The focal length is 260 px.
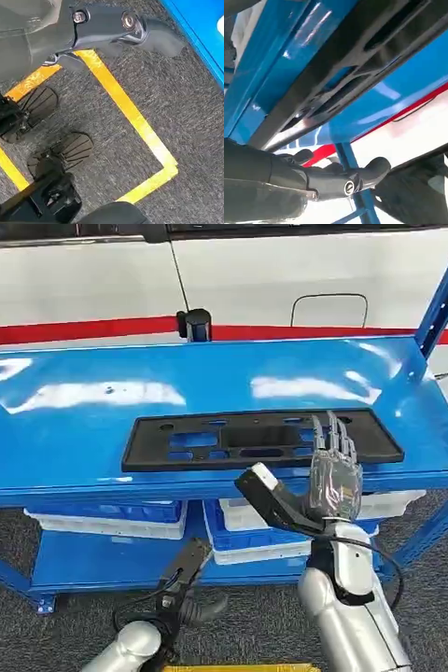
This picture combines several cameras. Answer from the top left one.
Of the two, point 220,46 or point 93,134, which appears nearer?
point 220,46

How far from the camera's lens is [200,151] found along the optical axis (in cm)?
79.1

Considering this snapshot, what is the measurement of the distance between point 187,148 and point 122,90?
270mm

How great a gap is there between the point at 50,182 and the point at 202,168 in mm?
530

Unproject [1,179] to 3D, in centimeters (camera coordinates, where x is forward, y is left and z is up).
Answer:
(87.9, 37.1, -22.8)

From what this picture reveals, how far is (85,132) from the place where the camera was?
0.819 meters

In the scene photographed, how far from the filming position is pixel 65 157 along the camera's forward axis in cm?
83.3

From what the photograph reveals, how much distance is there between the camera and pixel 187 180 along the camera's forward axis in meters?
0.810

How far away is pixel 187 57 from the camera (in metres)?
0.757

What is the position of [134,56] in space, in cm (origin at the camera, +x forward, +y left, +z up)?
(77.0, -6.8, 16.5)

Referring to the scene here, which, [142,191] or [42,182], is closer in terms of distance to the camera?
[42,182]

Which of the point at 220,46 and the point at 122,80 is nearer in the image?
the point at 220,46

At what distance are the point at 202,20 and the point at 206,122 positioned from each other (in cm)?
34.8

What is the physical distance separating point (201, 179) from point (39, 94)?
1.874 feet

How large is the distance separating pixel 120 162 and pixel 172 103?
0.246 m

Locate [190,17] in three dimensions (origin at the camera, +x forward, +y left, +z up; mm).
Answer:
(525, -160, 192)

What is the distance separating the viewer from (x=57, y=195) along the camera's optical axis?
44.4cm

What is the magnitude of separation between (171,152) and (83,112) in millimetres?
300

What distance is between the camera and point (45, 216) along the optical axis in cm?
41.4

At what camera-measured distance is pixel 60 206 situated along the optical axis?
16.92 inches

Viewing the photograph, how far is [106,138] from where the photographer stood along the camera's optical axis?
81.5 cm
